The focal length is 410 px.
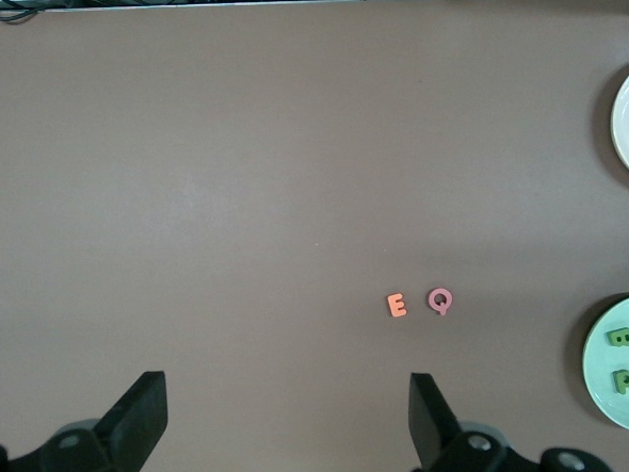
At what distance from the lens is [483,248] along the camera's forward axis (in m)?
0.596

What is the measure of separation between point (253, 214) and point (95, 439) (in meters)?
0.504

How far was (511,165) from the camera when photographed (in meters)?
0.593

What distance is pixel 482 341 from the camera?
1.964 feet

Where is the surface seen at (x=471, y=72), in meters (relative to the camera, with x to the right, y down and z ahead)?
(0.225, -0.234, 0.591)

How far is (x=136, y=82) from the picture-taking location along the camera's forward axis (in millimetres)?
602

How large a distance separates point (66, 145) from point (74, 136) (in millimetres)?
17

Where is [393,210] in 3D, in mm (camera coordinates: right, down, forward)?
(114, -37, 597)

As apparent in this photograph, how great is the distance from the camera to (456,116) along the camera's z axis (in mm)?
593

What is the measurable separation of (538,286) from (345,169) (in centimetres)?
32.6

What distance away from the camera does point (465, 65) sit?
1.940 ft

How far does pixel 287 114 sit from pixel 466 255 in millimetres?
329

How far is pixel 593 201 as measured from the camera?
59.1 cm

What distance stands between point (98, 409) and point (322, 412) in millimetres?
337

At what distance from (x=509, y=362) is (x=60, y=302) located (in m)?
0.670

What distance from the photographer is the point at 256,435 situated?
24.00 inches

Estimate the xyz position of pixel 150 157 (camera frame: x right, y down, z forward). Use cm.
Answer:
(-24.0, -11.5, 60.4)

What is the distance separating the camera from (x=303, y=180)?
59.9 cm
